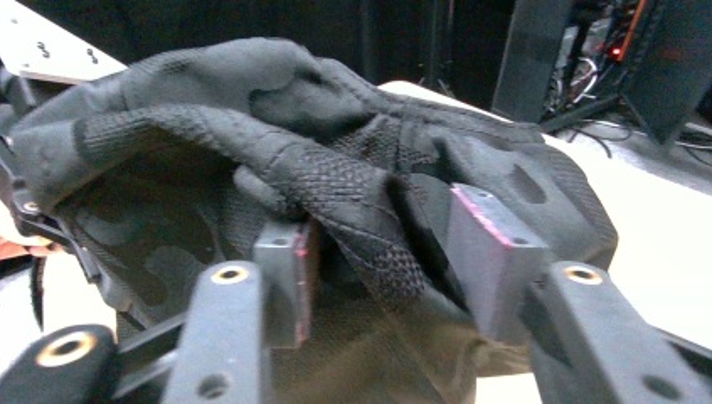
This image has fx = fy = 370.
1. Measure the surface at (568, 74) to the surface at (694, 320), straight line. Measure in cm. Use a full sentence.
In the real scene, the surface at (568, 74) and the surface at (694, 320) are separated by 158.8 centimeters, point to point.
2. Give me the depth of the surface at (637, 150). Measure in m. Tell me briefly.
The surface at (637, 150) is at a depth of 1.556 meters.
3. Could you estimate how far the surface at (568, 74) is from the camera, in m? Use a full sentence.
From the lens, the surface at (568, 74) is about 1.569 meters away.
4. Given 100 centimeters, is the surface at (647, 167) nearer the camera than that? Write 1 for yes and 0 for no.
0
